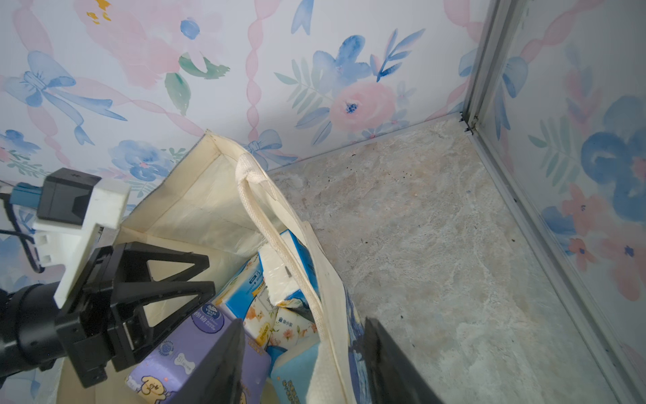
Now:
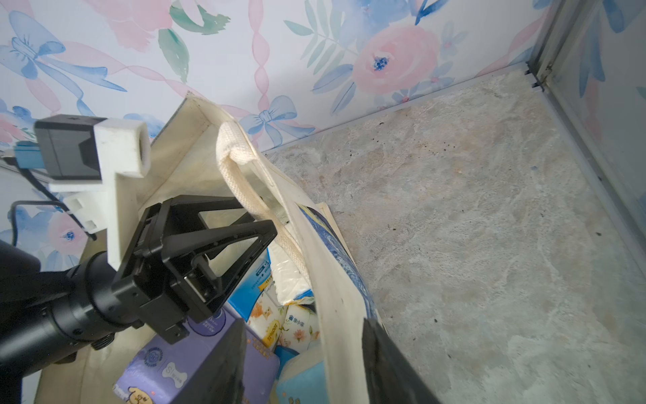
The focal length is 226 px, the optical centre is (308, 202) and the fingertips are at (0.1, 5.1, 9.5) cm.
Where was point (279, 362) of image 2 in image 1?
[270, 359]
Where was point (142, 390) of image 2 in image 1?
[156, 377]
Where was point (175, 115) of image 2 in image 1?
[194, 147]
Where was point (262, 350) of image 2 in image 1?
[256, 348]
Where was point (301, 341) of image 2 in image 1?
[290, 339]
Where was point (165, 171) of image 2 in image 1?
[180, 190]
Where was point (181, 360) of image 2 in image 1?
[189, 352]
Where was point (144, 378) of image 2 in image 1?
[158, 365]
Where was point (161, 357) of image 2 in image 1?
[172, 348]
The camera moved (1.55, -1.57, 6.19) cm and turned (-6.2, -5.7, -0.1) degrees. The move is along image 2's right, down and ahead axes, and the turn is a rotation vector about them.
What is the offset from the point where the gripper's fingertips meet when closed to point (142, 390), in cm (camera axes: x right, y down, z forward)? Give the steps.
In image 1: (156, 377)
Lens distortion: small
Corrected for the turn = (156, 377) rotated by (6.2, 5.7, 0.1) degrees = (195, 332)
Disparity in y = 332 - 390 = -58 px
Pixels from centre = 332 - 202 = 130 px
Depth = (focal length · move down - pixels from centre · move ahead) / disparity = (226 · (-1.57) - 130 · 6.19) / (-58) = (-354.82 - 804.7) / (-58) = -1159.52 / (-58) = 20.0 cm
Right of the camera ≈ -14.7 cm
Down from the camera ≈ 15.6 cm
Offset = (right, down, depth) - fingertips = (-14.7, 15.6, 20.0) - (0.1, 5.1, 9.5) = (-14.8, 10.5, 10.5) cm
Between the fingers? no
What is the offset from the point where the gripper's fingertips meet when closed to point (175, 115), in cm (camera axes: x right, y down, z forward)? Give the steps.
In image 1: (194, 147)
Lens distortion: small
Corrected for the turn = (194, 147) rotated by (6.2, 5.7, 0.1) degrees = (218, 123)
Disparity in x = 218 - 175 = 43 px
Pixels from centre = 218 - 308 = -90 px
Depth = (focal length · move right - pixels from centre · move ahead) / disparity = (226 · 1.55 - (-90) · 6.19) / 43 = (350.3 - (-557.1)) / 43 = 907.4 / 43 = 21.1 cm
Right of the camera ≈ -12.4 cm
Down from the camera ≈ -7.5 cm
Offset = (right, down, depth) - fingertips = (-12.4, -7.5, 21.1) - (0.1, 5.1, 9.5) = (-12.5, -12.6, 11.6) cm
Between the fingers? no
